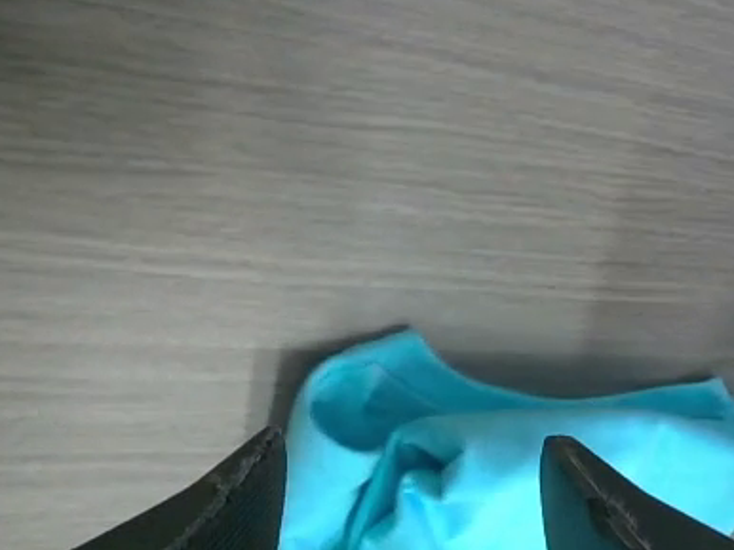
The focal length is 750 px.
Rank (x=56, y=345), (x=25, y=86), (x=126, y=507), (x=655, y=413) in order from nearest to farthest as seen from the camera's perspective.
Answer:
(x=25, y=86)
(x=56, y=345)
(x=126, y=507)
(x=655, y=413)

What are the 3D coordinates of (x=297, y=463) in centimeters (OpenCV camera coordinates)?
(-2.3, 6.3, 24.6)

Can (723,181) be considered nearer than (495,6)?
No

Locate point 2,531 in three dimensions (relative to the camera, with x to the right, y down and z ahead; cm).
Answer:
(-11.6, 8.2, 24.0)

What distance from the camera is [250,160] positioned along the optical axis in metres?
0.232

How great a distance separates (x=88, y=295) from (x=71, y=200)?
28 mm

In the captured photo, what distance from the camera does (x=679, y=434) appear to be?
28.1 cm

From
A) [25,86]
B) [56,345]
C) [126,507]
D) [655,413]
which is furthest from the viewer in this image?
[655,413]

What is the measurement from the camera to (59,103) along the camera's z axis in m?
0.211

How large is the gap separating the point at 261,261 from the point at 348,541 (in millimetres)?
102

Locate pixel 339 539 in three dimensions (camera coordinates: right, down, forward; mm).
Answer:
(-10, 93, 257)

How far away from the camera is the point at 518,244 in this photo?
0.271 m

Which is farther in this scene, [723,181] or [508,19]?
[723,181]

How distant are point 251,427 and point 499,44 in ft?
0.498

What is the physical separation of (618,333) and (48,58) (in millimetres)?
222

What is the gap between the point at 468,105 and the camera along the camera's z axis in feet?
0.817

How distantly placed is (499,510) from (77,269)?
0.162 meters

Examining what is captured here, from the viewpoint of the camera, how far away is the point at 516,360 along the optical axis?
286mm

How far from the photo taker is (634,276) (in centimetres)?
29.3

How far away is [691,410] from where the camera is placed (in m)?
0.313

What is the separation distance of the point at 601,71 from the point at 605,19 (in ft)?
0.054

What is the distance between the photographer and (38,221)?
0.218 m

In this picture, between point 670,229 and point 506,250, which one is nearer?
point 506,250
